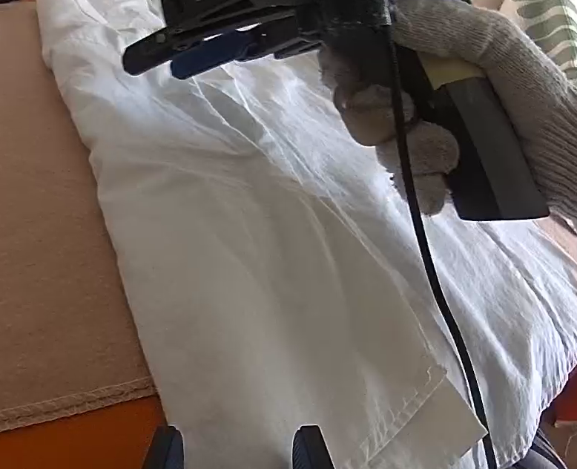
[INFO] nearer the camera, point (509, 281) or point (93, 316): Point (93, 316)
[INFO] point (110, 414)/point (302, 189) closer to camera: Point (110, 414)
[INFO] point (409, 282)-point (273, 372) closer to camera: Point (273, 372)
[INFO] point (274, 458) z distance from camera: 12 cm
[INFO] point (409, 282) ↔ point (273, 372) distance: 10 cm
[INFO] Distance (point (302, 189), point (110, 414)): 14 cm
